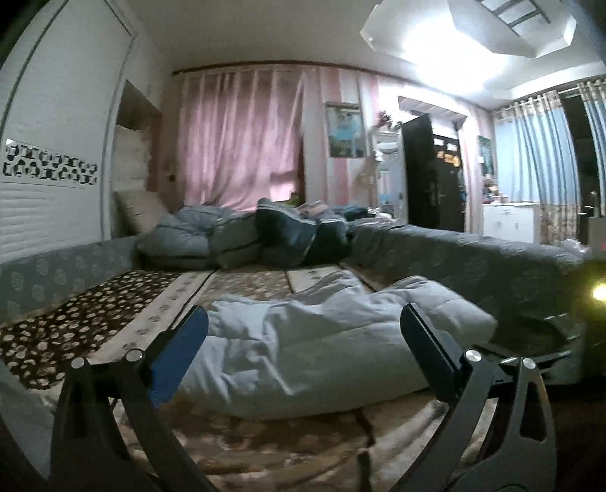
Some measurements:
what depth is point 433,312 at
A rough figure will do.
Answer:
0.38 meters.
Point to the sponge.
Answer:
I don't see any sponge in this image.
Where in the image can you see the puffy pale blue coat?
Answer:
322,340
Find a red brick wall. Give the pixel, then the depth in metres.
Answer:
The camera can't see the red brick wall from here.
